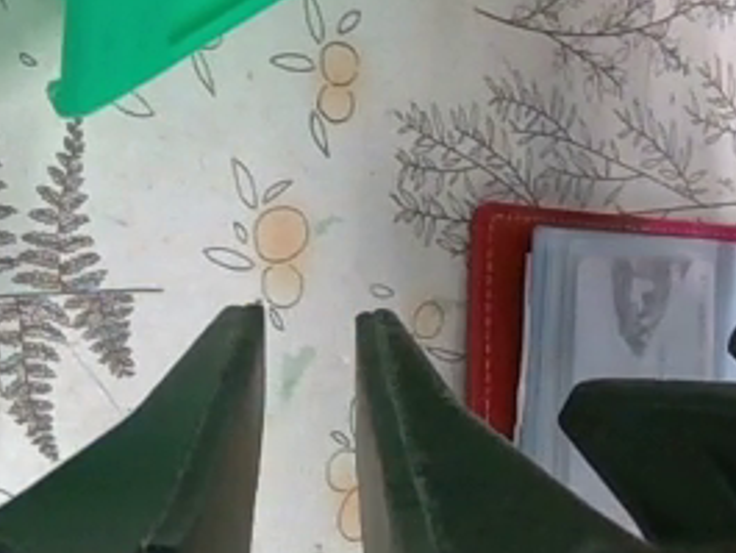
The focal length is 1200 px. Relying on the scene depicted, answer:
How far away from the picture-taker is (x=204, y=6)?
7.06 inches

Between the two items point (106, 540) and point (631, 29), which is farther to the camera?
point (631, 29)

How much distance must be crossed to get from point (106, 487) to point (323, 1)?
0.162 meters

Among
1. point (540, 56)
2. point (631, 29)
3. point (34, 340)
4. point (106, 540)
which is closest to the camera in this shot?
point (106, 540)

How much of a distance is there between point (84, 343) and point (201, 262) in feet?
0.088

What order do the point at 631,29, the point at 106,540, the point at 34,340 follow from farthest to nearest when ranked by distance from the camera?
the point at 631,29, the point at 34,340, the point at 106,540

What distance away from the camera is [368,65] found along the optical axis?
0.244 meters

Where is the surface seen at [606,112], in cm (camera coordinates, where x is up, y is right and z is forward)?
(4.0, 5.8, 29.2)

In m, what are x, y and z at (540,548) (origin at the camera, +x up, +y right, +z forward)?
(-0.017, 0.011, 0.079)

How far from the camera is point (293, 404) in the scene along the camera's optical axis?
9.34 inches

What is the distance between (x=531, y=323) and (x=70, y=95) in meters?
0.130

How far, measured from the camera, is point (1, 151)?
0.196 m

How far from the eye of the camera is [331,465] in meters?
0.245

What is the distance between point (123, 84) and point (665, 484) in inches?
5.17

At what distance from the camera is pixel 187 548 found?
0.258 feet

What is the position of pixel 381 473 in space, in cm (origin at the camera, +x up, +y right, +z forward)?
(-1.6, 0.1, 9.8)

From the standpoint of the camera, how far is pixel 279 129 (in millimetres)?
231

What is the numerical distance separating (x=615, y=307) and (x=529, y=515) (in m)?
0.199

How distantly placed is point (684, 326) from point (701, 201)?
4.0 cm

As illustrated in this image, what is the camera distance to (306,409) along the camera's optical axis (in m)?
0.240

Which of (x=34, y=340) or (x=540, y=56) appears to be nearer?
(x=34, y=340)

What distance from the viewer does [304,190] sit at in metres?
0.236
